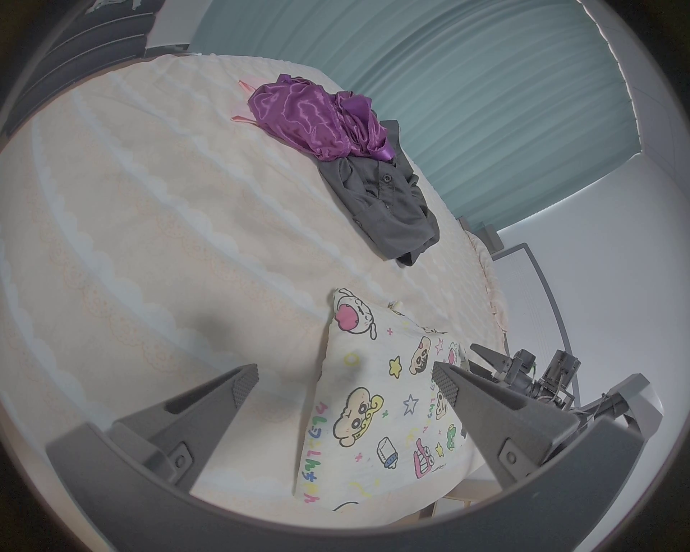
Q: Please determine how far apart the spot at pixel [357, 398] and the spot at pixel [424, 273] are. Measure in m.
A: About 0.330 m
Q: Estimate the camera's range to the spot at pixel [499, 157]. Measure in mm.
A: About 1023 mm
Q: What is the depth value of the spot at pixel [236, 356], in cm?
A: About 11.4 cm
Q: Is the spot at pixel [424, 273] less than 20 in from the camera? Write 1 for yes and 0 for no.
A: 1
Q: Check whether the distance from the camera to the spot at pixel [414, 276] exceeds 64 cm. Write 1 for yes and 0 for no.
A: 0
